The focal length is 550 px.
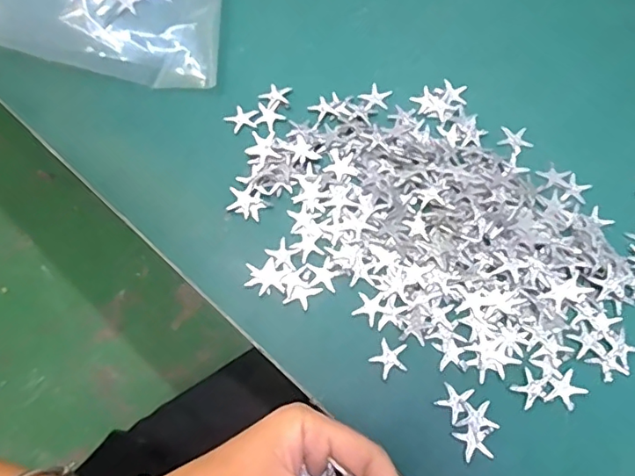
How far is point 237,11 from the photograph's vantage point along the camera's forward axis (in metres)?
0.430

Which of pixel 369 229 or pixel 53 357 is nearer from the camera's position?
pixel 369 229

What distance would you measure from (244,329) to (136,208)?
0.127m

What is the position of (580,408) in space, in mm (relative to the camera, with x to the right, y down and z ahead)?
(154, 101, 322)

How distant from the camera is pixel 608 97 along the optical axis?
1.306 feet

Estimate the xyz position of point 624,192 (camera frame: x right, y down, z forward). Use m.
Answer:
(0.210, -0.031, 0.373)

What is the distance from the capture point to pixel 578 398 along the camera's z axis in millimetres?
324

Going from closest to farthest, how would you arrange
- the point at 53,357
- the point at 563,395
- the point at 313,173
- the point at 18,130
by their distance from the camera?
the point at 563,395
the point at 313,173
the point at 53,357
the point at 18,130

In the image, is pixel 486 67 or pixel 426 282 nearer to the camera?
pixel 426 282

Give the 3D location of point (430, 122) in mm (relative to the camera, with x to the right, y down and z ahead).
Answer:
(81, -83, 394)

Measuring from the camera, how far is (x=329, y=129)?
15.35 inches

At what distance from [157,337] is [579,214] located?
2.914 feet

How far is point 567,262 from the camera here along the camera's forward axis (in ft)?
1.130

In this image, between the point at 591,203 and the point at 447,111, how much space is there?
0.385ft

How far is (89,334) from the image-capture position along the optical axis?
1.081m

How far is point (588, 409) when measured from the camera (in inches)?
12.66

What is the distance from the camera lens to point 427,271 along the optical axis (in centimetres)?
34.7

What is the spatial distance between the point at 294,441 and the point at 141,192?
0.238 metres

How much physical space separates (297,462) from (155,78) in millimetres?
300

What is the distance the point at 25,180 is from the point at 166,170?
92.9 cm

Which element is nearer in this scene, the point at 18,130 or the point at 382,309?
the point at 382,309

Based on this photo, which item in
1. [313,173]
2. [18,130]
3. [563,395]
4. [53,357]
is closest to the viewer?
[563,395]

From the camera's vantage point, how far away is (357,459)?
0.755 feet
